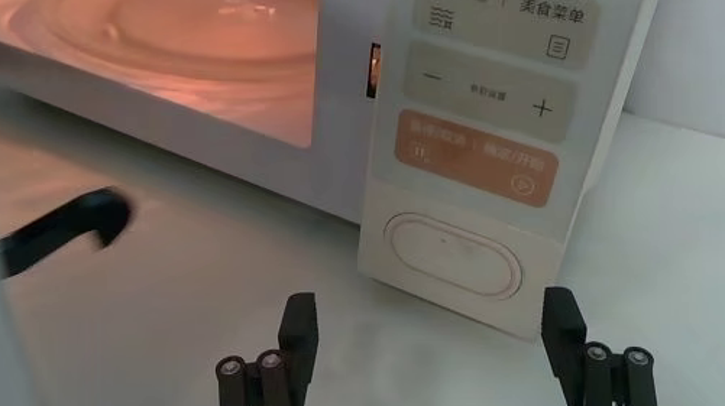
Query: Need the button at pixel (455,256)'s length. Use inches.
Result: 2.2in
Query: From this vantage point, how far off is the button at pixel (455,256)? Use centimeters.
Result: 22.7cm
